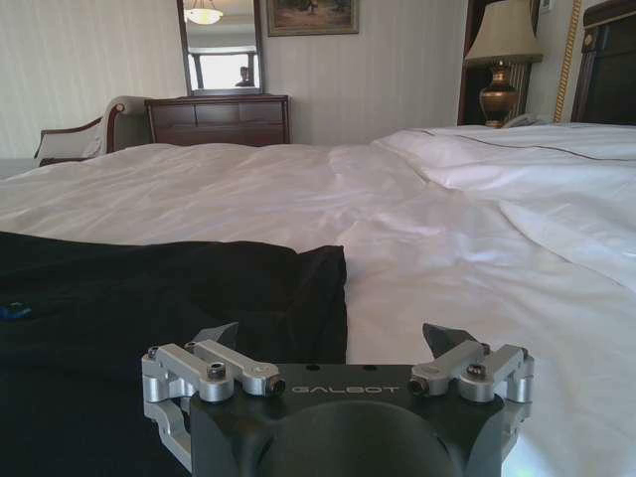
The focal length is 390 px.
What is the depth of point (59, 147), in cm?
354.6
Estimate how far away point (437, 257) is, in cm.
46.7
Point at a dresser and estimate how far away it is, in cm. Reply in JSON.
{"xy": [248, 119], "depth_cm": 317.2}
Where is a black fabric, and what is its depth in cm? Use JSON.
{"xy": [104, 302], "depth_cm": 33.7}
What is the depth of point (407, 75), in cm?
352.9
